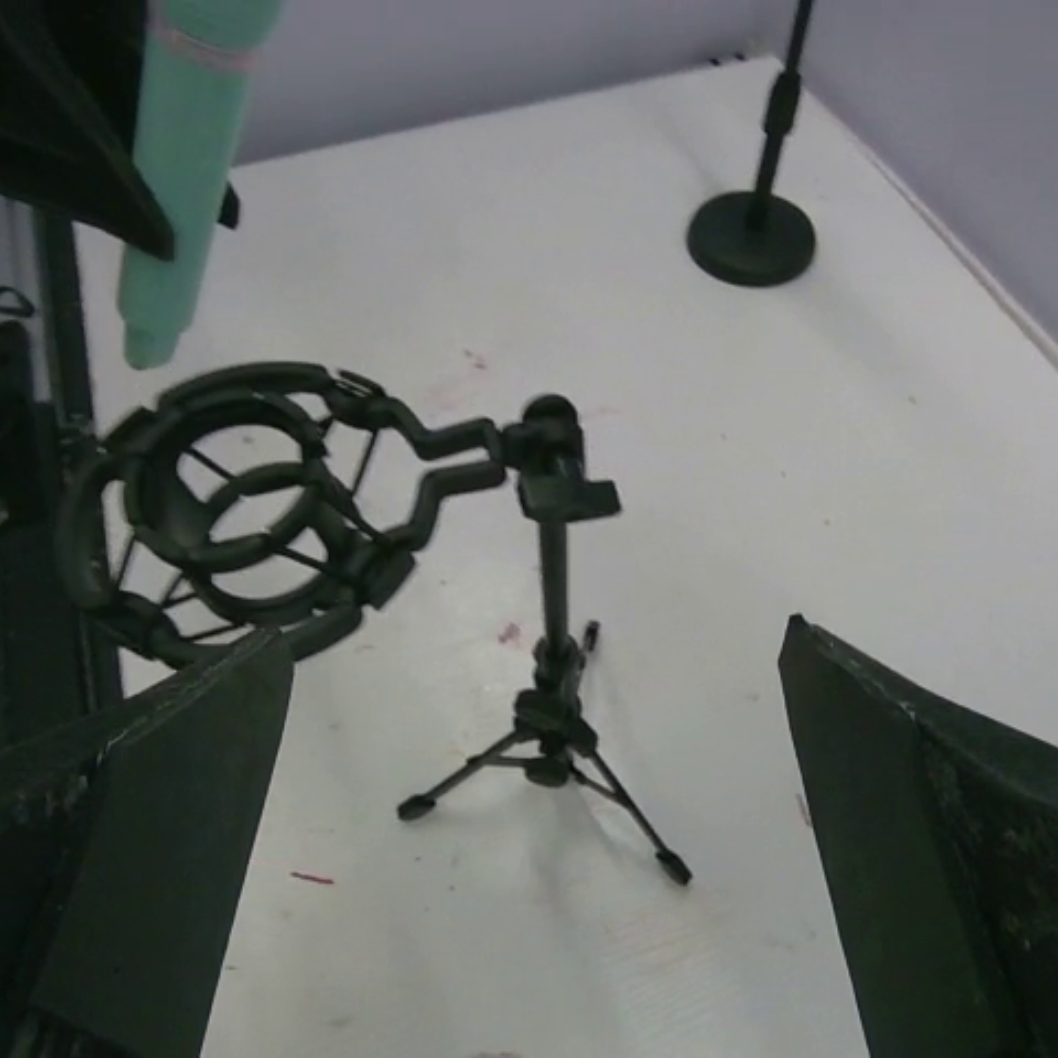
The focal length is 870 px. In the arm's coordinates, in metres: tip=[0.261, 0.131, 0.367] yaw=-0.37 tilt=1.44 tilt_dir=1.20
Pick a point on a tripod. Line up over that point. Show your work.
Tripod: pixel (543, 446)
Going straight down, the gripper lands at: (549, 941)
Gap right in the picture ≈ 0.000 m
Gap up in the picture ≈ 0.081 m
Picture right, in the arm's axes = (cos(yaw), sin(yaw)) = (cos(-0.37), sin(-0.37)) = (0.932, -0.362)
Picture up, in the arm's axes = (-sin(yaw), cos(yaw)) = (0.362, 0.932)
Move = gap right × picture right + gap up × picture up = 0.000 × (0.932, -0.362) + 0.081 × (0.362, 0.932) = (0.029, 0.075) m
Goal = tip + move = (0.261, 0.131) + (0.029, 0.075) = (0.290, 0.206) m
Length of the move = √(0.029² + 0.075²) = 0.080 m
Lined up before moving (within 0.02 m)? 0.080 ≥ 0.02, so no
